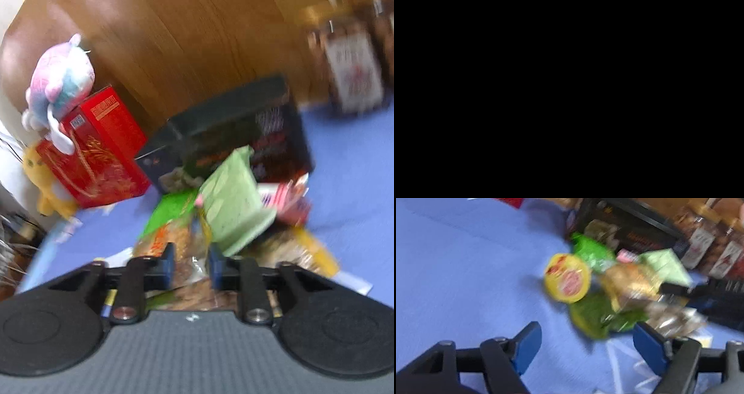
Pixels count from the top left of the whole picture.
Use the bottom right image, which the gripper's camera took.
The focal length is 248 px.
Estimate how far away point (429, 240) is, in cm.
20.7
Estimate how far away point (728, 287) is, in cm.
20.7
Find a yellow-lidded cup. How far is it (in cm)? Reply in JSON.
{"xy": [567, 282], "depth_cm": 23.9}
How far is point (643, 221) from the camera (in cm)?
33.5
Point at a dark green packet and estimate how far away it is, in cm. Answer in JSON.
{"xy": [605, 317], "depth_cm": 24.2}
